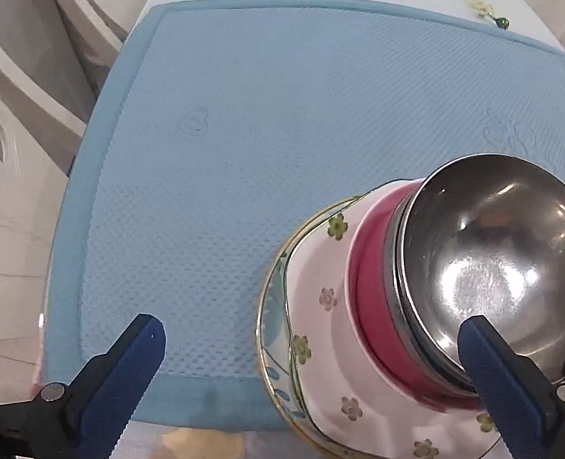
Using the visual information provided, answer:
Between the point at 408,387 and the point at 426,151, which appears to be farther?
the point at 426,151

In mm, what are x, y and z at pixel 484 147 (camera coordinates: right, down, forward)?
(210, -85, 318)

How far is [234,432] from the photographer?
0.210 metres

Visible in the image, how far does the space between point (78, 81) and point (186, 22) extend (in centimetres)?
103.2

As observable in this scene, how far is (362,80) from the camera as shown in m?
0.346

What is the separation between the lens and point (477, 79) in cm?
36.5

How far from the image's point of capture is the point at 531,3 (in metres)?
0.853

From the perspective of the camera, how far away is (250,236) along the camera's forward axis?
27.1 centimetres

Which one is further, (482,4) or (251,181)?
(482,4)

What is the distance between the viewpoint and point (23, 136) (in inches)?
12.68

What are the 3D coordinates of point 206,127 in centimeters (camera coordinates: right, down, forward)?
(-7.1, -9.4, 31.1)

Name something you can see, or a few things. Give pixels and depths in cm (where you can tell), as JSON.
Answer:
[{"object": "white flowered dish", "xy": [324, 310], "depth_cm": 18.9}, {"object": "pink bowl", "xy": [370, 287]}, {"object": "blue mat", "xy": [313, 122], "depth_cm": 31.9}, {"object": "steel bowl", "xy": [507, 259]}, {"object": "gold-rimmed plate", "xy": [270, 350], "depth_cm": 19.8}]

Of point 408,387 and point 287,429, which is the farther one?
point 287,429

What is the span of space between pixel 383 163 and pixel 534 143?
20.9cm

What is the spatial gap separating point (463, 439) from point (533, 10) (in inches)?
57.26

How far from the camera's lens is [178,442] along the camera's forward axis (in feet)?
0.675

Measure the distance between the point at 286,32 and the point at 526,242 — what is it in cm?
35.4

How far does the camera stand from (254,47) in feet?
1.189
